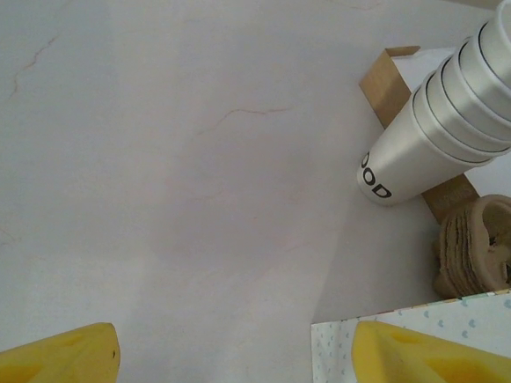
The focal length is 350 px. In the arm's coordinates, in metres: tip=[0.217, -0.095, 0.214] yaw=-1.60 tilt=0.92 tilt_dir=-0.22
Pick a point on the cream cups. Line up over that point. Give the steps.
Cream cups: pixel (441, 114)
Spot straight below the gripper: (175, 365)
Error right in the picture ≈ 0.179 m
Error up in the picture ≈ 0.168 m
Picture right, in the arm's axes = (cos(yaw), sin(yaw)) = (cos(-1.60), sin(-1.60)) = (-0.029, -1.000)
Picture up, in the arm's axes = (-sin(yaw), cos(yaw)) = (1.000, -0.029)
Move = error right × picture right + error up × picture up = 0.179 × (-0.029, -1.000) + 0.168 × (1.000, -0.029) = (0.163, -0.184) m
New position = tip + move = (0.217, -0.095) + (0.163, -0.184) = (0.380, -0.279) m
Length of the move = √(0.163² + (-0.184)²) = 0.246 m
Already lined up (within 0.02 m)? 0.246 ≥ 0.02, so no
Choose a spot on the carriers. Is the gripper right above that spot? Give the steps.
Carriers: pixel (476, 252)
Spot straight below the gripper: (175, 365)
Error right in the picture ≈ 0.237 m
Error up in the picture ≈ 0.082 m
Picture right, in the arm's axes = (cos(yaw), sin(yaw)) = (cos(-1.60), sin(-1.60)) = (-0.029, -1.000)
Picture up, in the arm's axes = (-sin(yaw), cos(yaw)) = (1.000, -0.029)
Move = error right × picture right + error up × picture up = 0.237 × (-0.029, -1.000) + 0.082 × (1.000, -0.029) = (0.075, -0.239) m
New position = tip + move = (0.217, -0.095) + (0.075, -0.239) = (0.292, -0.334) m
Length of the move = √(0.075² + (-0.239)²) = 0.250 m
Lined up (within 0.02 m)? 0.250 ≥ 0.02, so no
